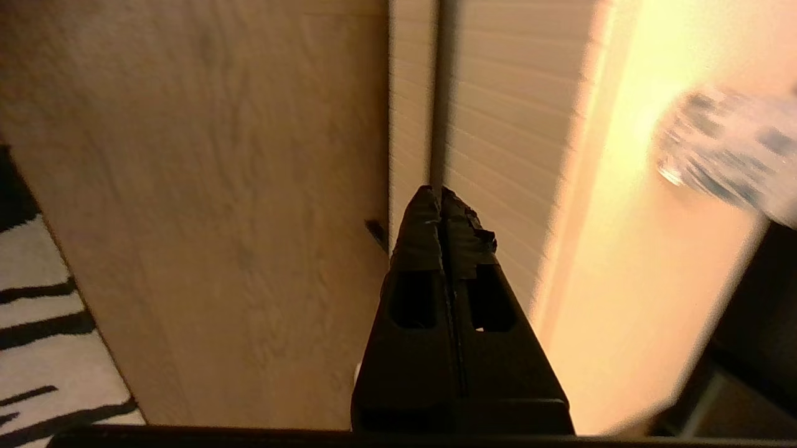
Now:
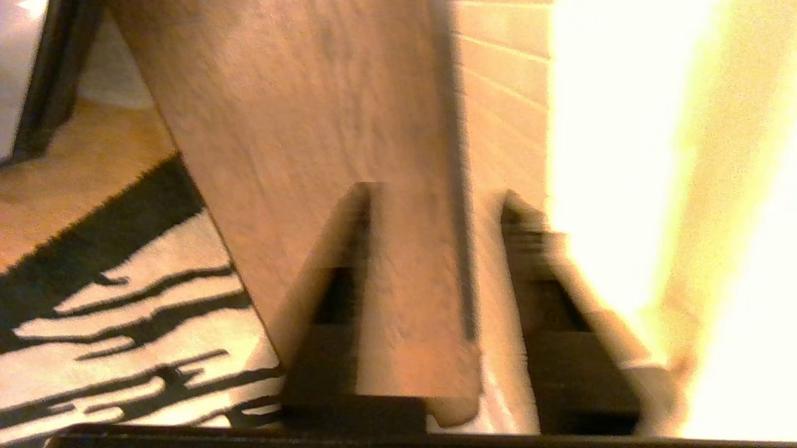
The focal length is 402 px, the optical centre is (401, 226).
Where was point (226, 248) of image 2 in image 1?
[66, 262]
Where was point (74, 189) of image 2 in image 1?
out of view
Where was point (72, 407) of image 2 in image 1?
out of view
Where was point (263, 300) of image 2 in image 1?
[112, 322]
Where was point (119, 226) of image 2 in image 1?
out of view
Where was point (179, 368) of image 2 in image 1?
out of view
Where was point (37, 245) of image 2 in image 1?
out of view
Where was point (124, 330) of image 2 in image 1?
out of view
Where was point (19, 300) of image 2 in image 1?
out of view
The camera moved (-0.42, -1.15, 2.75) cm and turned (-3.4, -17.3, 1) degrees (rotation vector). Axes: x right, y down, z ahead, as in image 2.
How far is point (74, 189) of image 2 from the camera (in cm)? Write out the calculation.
In image 1: out of view, so can't triangulate
Depth by eye ≈ 49.6 cm
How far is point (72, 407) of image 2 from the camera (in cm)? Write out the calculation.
In image 1: out of view, so can't triangulate
Depth by eye ≈ 62.6 cm
